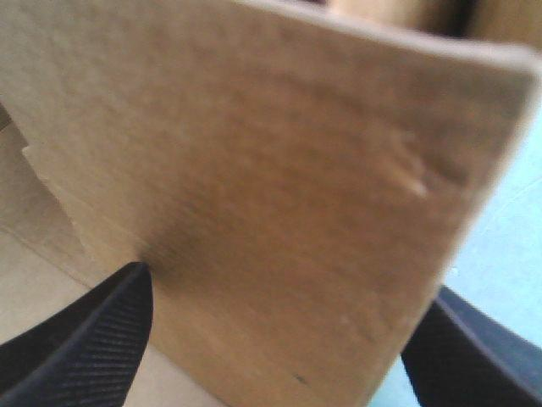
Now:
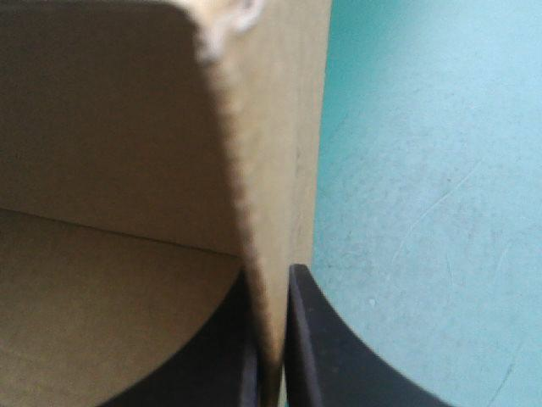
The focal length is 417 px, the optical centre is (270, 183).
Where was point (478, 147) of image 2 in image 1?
out of view
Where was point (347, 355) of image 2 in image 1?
on the gripper
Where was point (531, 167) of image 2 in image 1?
out of view
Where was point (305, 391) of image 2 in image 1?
on the gripper
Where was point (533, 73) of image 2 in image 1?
out of view
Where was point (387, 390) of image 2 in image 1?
on the gripper
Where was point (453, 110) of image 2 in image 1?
out of view
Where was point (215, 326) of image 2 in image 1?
on the gripper
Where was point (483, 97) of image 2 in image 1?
out of view
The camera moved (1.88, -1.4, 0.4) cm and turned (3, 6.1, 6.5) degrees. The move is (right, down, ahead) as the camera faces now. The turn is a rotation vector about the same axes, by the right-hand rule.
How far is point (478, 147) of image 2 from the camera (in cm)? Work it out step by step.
In image 1: out of view, so can't triangulate
Estimated depth ≈ 26.8 cm
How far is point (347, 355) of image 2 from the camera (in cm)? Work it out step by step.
In image 1: it moves with the camera, so can't triangulate
Estimated depth ≈ 7.5 cm
